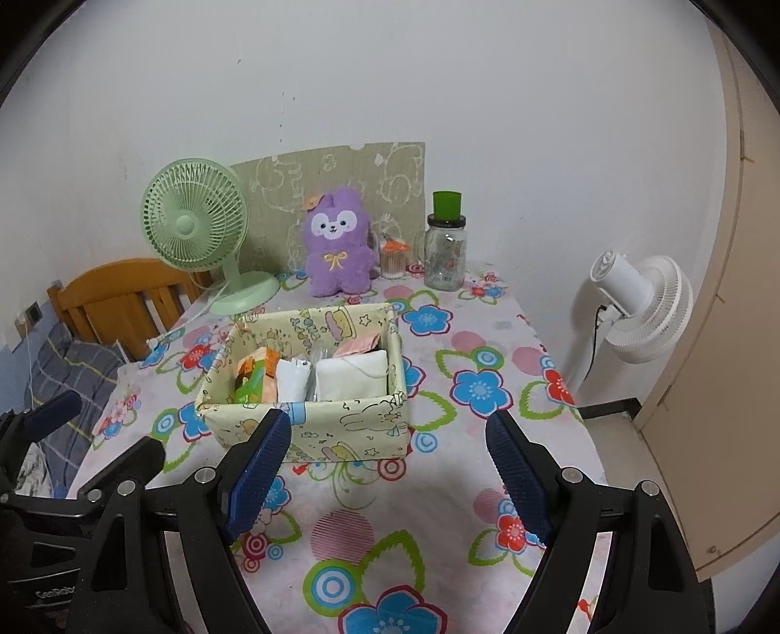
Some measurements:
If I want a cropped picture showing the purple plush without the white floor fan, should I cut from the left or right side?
right

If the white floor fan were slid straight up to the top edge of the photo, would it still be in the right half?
yes

